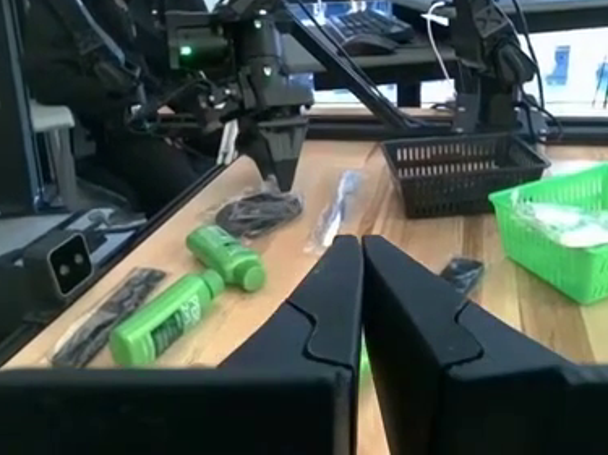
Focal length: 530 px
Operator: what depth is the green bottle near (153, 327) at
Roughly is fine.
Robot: approx. 362 millimetres
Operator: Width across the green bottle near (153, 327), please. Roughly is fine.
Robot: approx. 32 millimetres
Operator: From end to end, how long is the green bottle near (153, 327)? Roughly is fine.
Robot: approx. 100 millimetres
